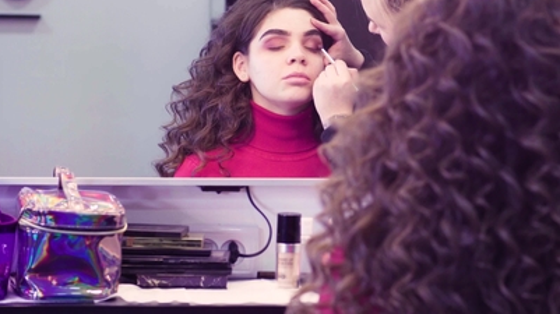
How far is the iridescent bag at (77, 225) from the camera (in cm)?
273.0
